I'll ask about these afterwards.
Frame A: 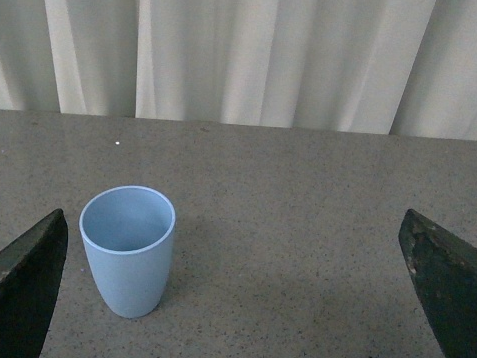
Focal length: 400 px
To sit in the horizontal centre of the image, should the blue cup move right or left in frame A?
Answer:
right
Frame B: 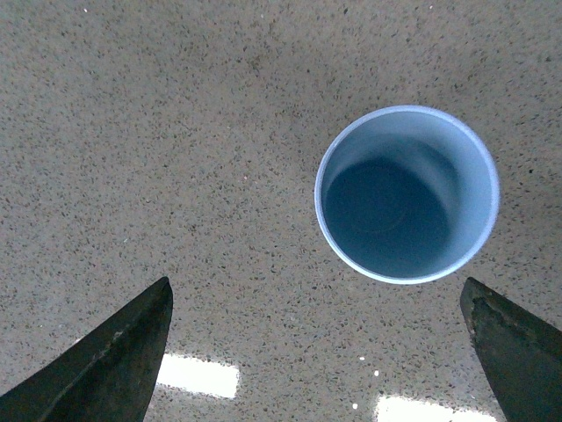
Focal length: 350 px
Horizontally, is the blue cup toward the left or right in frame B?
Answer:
right
